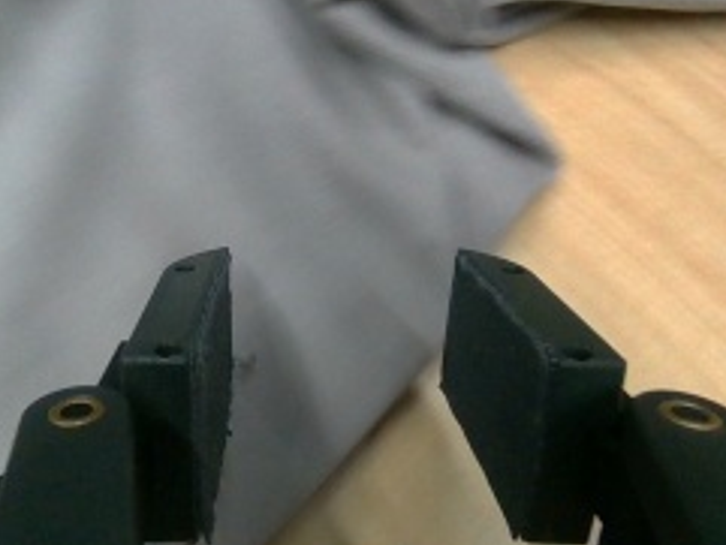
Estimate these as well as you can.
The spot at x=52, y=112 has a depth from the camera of 137 mm.
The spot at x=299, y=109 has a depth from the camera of 151 mm.
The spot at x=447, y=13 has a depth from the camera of 164 mm.
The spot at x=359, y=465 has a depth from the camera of 118 mm.
